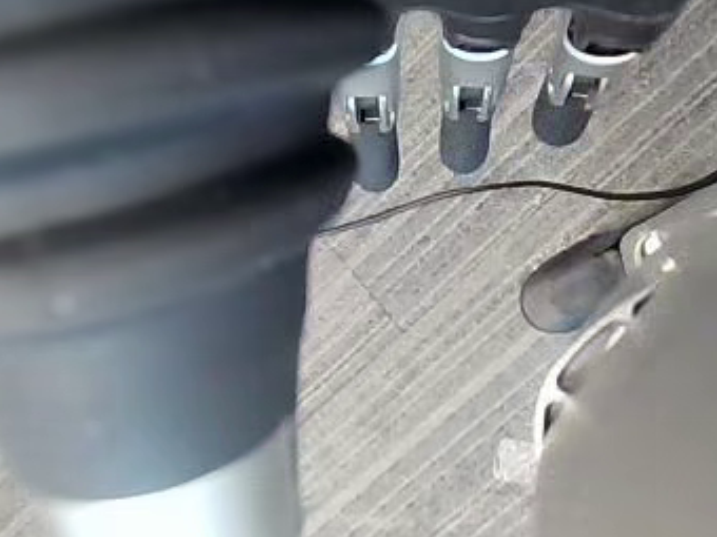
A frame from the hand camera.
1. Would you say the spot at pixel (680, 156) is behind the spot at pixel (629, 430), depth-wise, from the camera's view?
yes
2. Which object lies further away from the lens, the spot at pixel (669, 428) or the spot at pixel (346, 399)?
spot at pixel (346, 399)
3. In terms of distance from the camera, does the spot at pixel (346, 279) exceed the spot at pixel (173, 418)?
yes
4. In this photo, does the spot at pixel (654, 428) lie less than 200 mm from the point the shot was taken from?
yes
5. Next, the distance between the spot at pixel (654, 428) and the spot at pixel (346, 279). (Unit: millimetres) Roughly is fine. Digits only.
553
